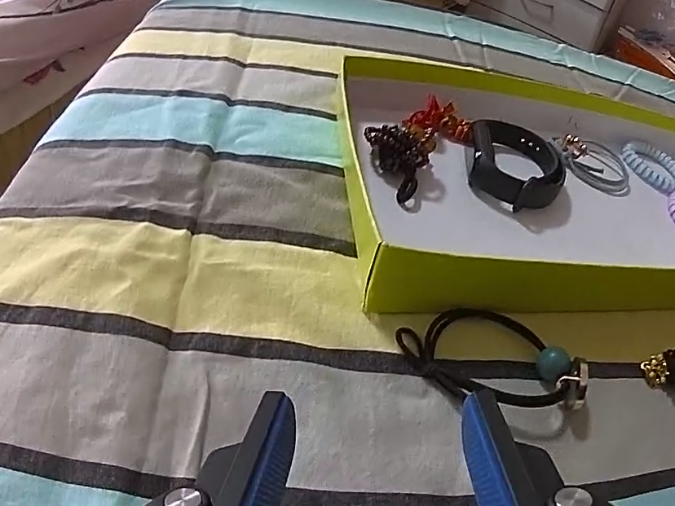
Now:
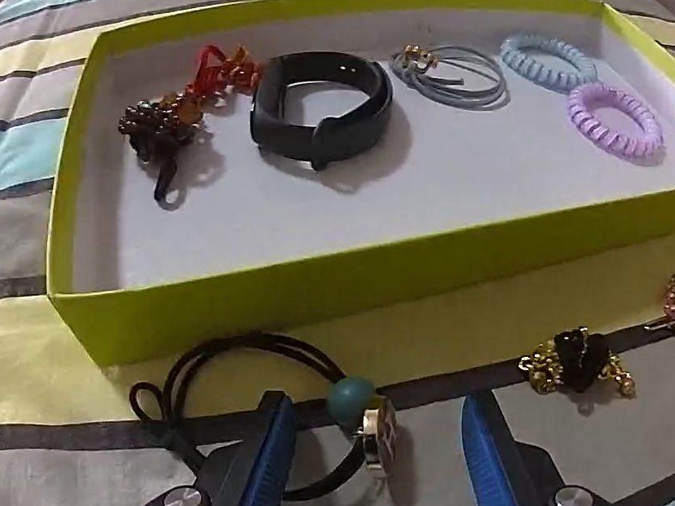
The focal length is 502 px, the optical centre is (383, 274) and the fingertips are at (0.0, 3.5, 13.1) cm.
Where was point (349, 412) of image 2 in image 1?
[554, 369]
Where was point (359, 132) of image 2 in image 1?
[546, 192]
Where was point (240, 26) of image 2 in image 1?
[451, 86]
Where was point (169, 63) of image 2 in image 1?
[389, 98]
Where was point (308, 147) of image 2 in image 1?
[516, 193]
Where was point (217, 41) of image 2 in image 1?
[434, 92]
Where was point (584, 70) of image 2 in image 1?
out of view
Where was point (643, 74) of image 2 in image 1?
out of view
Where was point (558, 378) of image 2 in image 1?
[663, 379]
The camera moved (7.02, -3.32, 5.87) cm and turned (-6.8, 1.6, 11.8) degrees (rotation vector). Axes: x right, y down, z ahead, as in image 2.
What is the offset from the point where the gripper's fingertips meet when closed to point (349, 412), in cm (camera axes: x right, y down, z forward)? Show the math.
Match in image 1: (554, 369)
Lens distortion: small
With the camera's turn undone = (554, 369) rotated by (6.8, -1.6, -11.8) degrees = (546, 274)
Shift in x = 546 - 349 = 197 px
Pixels from centre = 546 - 383 = 163 px
Depth = (focal length * move right - pixels from centre * move ahead) / shift = (502 * 7.02 - 163 * 5.87) / 197 = (3524.04 - 956.81) / 197 = 2567.23 / 197 = 13.0 cm
Right of the camera = (x - centre x) * depth / focal length = (349 - 383) * 13.0 / 502 = -0.9 cm
Down from the camera = (y - centre y) * depth / focal length = (412 - 274) * 13.0 / 502 = 3.6 cm
From the fingertips = (right, down, depth) - fingertips = (-0.9, 3.6, 13.0) - (0.0, 3.5, 13.1) = (-0.9, 0.1, -0.1) cm
Between the fingers? yes
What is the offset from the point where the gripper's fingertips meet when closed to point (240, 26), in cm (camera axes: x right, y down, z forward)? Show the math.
Match in image 1: (451, 86)
Lens distortion: too large to triangulate
Depth by eye: about 20.4 cm
Right of the camera: about -6.6 cm
Down from the camera: about -11.4 cm
From the fingertips = (right, down, depth) - fingertips = (-6.6, -11.4, 20.4) - (0.0, 3.5, 13.1) = (-6.6, -14.9, 7.3) cm
Between the fingers? no
